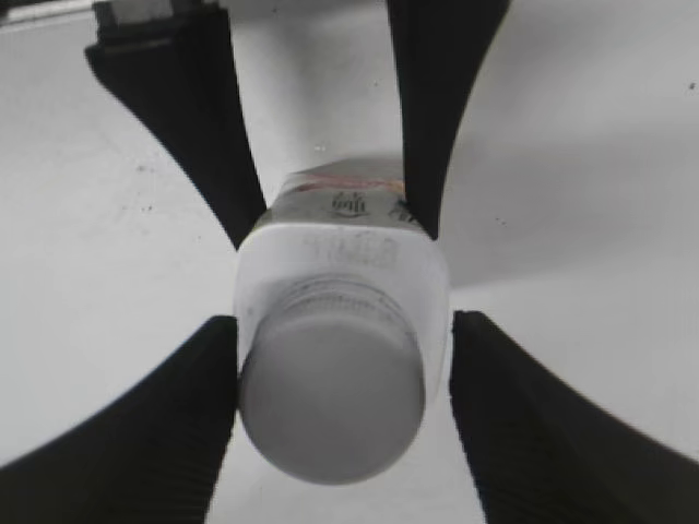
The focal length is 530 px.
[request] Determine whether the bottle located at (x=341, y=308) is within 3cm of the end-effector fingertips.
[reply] Yes
